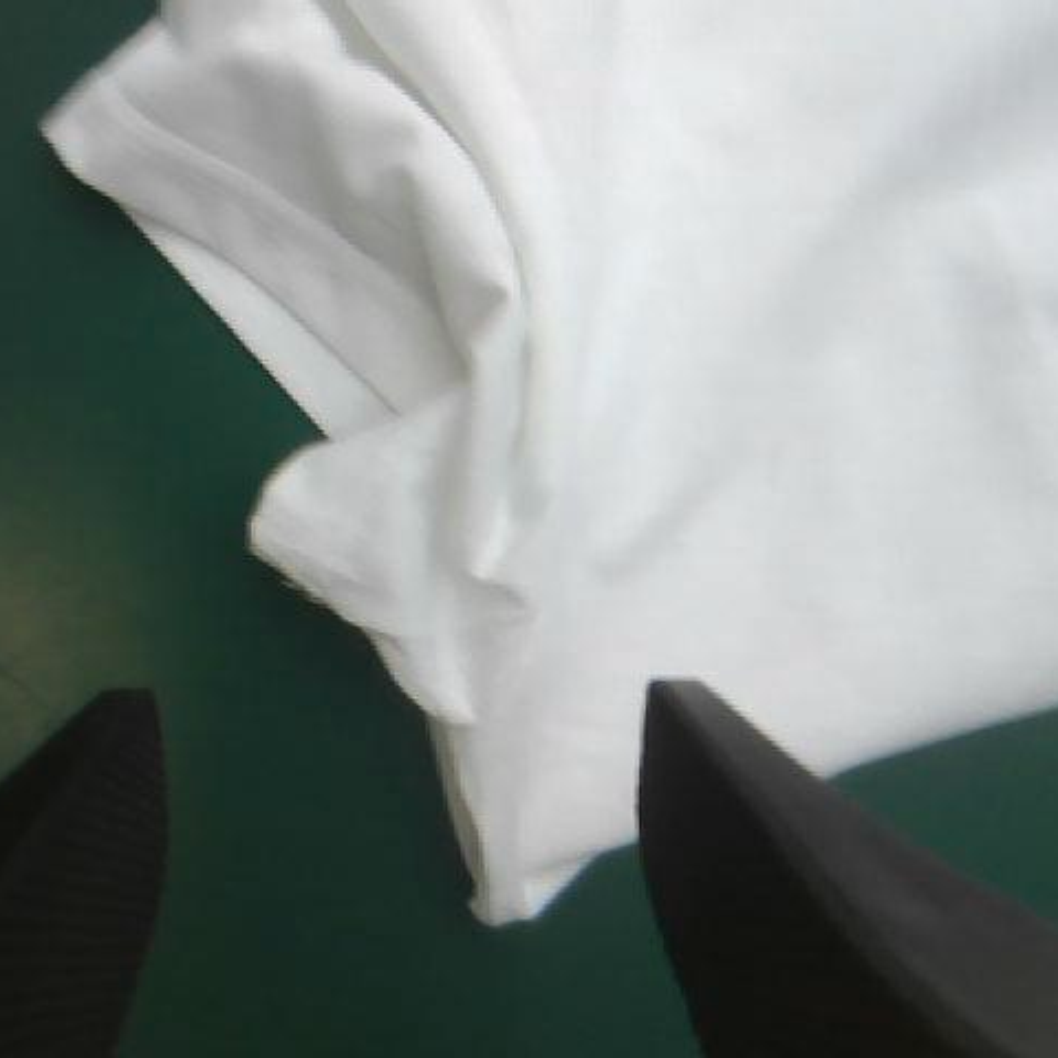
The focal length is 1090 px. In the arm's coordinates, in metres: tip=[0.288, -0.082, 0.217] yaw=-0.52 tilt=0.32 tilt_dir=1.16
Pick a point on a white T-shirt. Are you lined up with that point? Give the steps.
White T-shirt: at (682, 318)
Going straight down, the gripper lands at: (420, 581)
Error right in the image ≈ 0.061 m
Error up in the image ≈ 0.059 m
Image right, in the arm's axes = (cos(yaw), sin(yaw)) = (cos(-0.52), sin(-0.52)) = (0.868, -0.497)
Image up, in the arm's axes = (-sin(yaw), cos(yaw)) = (0.497, 0.868)
Move = error right * image right + error up * image up = 0.061 * (0.868, -0.497) + 0.059 * (0.497, 0.868) = (0.082, 0.021) m
Target = tip + move = (0.288, -0.082) + (0.082, 0.021) = (0.370, -0.061) m
Length of the move = sqrt(0.082^2 + 0.021^2) = 0.085 m
Lined up (within 0.02 m)? 0.085 >= 0.02, so no
